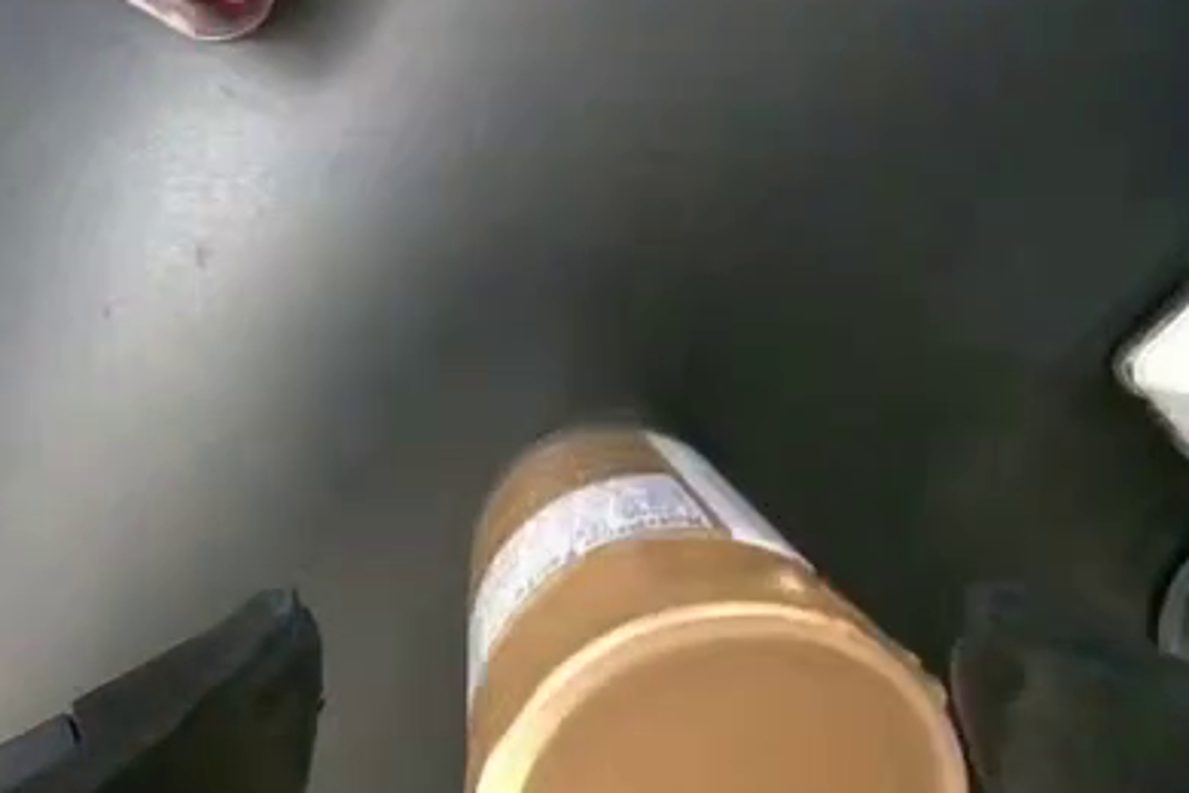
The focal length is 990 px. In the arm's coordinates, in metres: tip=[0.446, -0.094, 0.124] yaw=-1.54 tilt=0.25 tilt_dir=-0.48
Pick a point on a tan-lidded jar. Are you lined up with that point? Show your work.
Tan-lidded jar: pixel (724, 791)
Going straight down, the gripper lands at: (637, 644)
Offset right in the picture ~ 0.006 m
Offset up in the picture ~ -0.011 m
Picture right, in the arm's axes = (cos(yaw), sin(yaw)) = (cos(-1.54), sin(-1.54)) = (0.031, -1.000)
Picture up, in the arm's axes = (-sin(yaw), cos(yaw)) = (1.000, 0.031)
Move = offset right * picture right + offset up * picture up = 0.006 * (0.031, -1.000) + (-0.011) * (1.000, 0.031) = (-0.011, -0.006) m
New position = tip + move = (0.446, -0.094) + (-0.011, -0.006) = (0.435, -0.100) m
Length of the move = sqrt((-0.011)**2 + (-0.006)**2) = 0.013 m
Lined up (within 0.02 m)? 0.013 < 0.02, so yes
